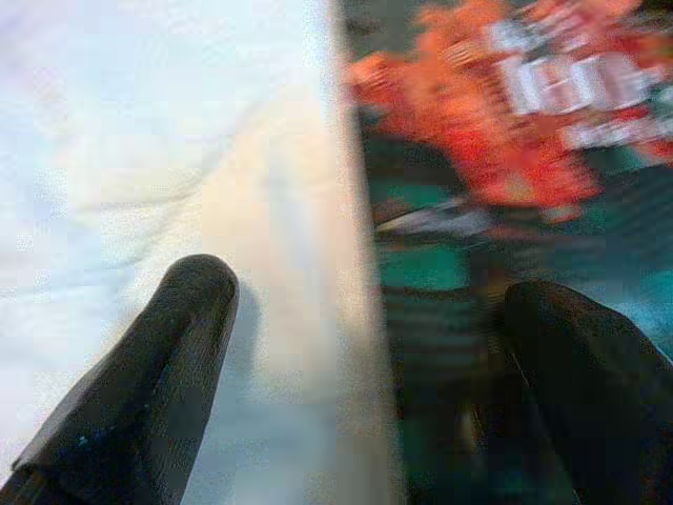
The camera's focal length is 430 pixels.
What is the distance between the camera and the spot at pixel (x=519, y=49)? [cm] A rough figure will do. Looks like 14 centimeters.
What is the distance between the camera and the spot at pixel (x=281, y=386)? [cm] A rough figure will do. Looks like 10 centimeters.
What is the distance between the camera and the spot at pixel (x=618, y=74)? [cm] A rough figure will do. Looks like 14 centimeters.
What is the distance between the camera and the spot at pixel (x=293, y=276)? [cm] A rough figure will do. Looks like 11 centimeters.
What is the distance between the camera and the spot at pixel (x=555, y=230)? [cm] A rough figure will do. Looks like 12 centimeters.
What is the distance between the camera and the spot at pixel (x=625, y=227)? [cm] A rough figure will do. Looks like 12 centimeters.
